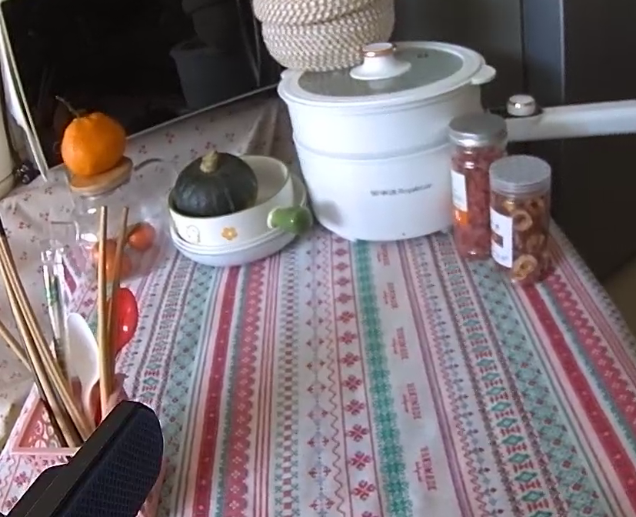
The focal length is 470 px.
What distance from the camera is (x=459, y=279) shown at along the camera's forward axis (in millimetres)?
583

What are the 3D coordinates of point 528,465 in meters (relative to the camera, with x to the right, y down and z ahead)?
(0.150, 0.155, 0.379)

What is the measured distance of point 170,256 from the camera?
72.3 cm

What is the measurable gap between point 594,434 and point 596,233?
23.31 inches

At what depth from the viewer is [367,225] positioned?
0.642 m

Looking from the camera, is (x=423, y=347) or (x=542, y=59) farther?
(x=542, y=59)

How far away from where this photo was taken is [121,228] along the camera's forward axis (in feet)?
2.266

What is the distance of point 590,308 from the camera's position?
499mm

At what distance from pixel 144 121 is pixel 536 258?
56.3 cm

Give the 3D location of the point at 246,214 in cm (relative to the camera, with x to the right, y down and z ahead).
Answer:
(-8.0, -4.8, 63.0)

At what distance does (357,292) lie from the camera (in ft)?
1.952

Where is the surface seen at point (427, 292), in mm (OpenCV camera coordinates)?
(112, 35, 573)

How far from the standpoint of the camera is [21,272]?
2.616 ft

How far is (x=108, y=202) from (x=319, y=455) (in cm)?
41.2

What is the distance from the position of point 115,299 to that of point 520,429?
314 millimetres

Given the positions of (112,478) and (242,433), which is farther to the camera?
(242,433)

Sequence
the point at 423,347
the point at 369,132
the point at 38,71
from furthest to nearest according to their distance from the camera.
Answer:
the point at 38,71, the point at 369,132, the point at 423,347

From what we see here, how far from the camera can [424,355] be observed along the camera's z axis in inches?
19.82

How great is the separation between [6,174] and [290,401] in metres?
0.594

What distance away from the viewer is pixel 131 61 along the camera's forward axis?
730mm

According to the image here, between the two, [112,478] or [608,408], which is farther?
[608,408]

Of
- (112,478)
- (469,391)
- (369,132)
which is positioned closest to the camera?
(112,478)

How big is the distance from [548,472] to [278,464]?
0.207 metres
